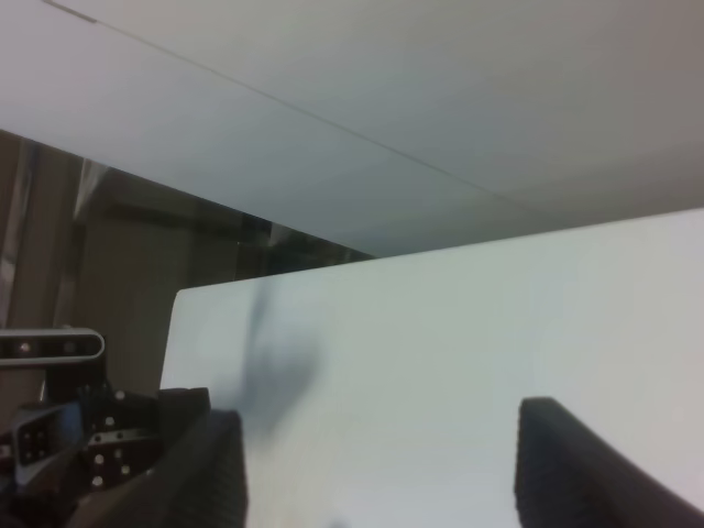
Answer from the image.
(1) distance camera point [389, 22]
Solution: 0.273 metres.
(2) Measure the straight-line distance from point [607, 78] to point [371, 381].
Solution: 0.195 metres.
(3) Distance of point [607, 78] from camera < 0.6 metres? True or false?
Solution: True.
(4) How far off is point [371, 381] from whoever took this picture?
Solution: 0.372 metres.
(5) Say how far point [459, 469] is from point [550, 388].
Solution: 0.066 metres.
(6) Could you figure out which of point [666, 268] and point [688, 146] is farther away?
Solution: Point [688, 146].
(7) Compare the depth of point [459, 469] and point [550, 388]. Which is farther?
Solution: Point [459, 469].
